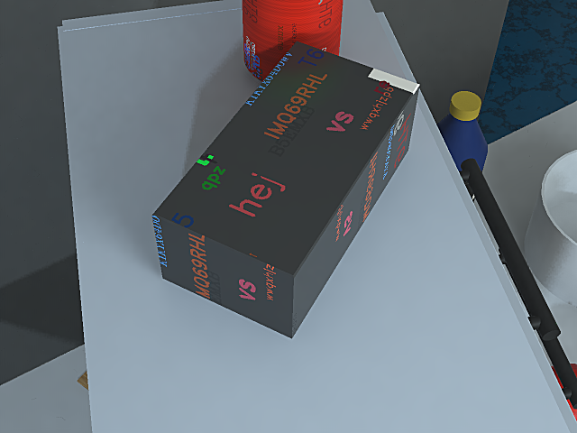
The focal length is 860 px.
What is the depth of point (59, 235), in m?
1.18
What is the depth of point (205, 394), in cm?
39.9
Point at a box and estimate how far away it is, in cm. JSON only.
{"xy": [286, 187], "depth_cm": 41.1}
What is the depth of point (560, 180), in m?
1.01
